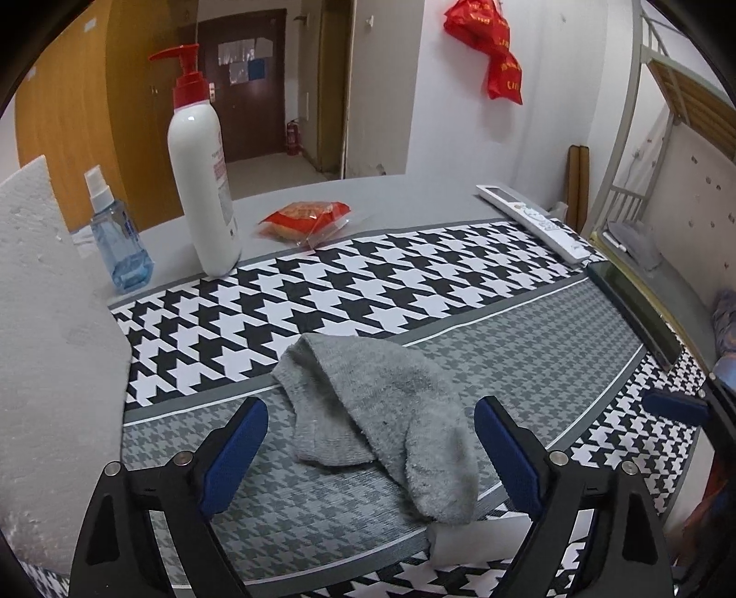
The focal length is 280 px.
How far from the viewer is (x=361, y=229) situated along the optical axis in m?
0.276

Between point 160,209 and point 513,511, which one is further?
point 160,209

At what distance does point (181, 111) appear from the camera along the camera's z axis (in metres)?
0.124

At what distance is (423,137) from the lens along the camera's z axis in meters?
1.070

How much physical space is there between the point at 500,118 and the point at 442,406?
1.585 metres

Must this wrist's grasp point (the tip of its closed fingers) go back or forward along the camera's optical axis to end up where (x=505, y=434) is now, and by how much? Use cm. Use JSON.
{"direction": "back", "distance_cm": 4.9}

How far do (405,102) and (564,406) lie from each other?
51.84 inches

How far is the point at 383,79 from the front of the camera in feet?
3.416

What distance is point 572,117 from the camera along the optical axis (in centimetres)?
116.5

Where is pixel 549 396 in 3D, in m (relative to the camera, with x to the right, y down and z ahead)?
(0.121, 0.052, 0.158)

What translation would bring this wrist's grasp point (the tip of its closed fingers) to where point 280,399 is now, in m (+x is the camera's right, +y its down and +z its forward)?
(-0.050, 0.010, 0.020)

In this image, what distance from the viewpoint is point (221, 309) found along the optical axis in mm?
194

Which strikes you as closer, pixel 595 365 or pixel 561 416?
pixel 561 416

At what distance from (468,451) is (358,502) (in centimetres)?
5.9

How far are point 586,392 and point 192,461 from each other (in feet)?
0.764

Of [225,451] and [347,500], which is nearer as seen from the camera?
[225,451]

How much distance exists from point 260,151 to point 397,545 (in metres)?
3.852

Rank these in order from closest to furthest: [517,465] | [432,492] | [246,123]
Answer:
[517,465], [432,492], [246,123]

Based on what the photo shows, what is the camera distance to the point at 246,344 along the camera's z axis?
0.174 meters

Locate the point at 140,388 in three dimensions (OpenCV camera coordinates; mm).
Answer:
(-156, 47, 141)

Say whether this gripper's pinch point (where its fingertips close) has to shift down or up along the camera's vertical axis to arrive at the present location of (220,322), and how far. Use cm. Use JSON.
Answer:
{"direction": "up", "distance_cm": 3.2}

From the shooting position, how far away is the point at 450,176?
127.2 centimetres

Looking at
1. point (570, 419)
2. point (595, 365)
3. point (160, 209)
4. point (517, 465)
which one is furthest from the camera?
point (160, 209)

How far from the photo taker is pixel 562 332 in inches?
7.78

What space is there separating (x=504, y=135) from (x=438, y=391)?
5.324 feet

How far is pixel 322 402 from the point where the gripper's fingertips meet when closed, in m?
0.026

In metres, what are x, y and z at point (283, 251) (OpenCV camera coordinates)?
(-0.079, -0.062, 0.246)
